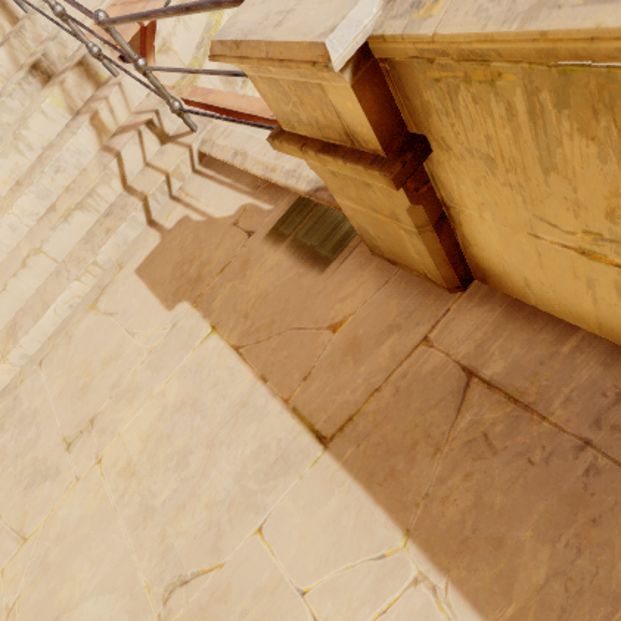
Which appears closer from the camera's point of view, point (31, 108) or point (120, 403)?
point (120, 403)

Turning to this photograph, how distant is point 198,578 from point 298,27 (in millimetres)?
1968

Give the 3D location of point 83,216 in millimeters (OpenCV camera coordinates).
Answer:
(-1923, -784, 3882)

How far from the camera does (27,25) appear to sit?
15.2ft

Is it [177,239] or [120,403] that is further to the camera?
[177,239]

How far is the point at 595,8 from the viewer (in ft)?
2.61

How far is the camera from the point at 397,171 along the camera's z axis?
1.38 metres

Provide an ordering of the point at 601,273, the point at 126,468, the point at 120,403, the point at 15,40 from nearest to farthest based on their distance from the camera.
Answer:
the point at 601,273 → the point at 126,468 → the point at 120,403 → the point at 15,40

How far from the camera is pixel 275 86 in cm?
156

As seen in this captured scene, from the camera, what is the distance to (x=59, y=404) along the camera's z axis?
3042mm

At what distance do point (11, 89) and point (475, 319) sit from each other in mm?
4776

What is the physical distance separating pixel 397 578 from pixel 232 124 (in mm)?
3197

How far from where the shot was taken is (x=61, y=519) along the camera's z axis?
2439mm

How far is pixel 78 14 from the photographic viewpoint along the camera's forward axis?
19.1 feet

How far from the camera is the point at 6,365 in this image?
3.53 m

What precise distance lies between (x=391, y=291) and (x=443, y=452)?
76 centimetres

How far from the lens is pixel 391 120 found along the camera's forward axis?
138cm

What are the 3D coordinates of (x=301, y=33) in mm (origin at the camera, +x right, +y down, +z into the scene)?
(-28, -680, 1215)

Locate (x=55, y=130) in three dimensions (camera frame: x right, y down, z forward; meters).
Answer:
(-2.39, -1.67, 4.33)

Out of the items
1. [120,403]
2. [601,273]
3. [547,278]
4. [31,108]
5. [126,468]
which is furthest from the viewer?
[31,108]

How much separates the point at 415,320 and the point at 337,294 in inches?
17.6

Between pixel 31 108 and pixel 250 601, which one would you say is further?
pixel 31 108

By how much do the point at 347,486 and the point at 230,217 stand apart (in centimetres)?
201
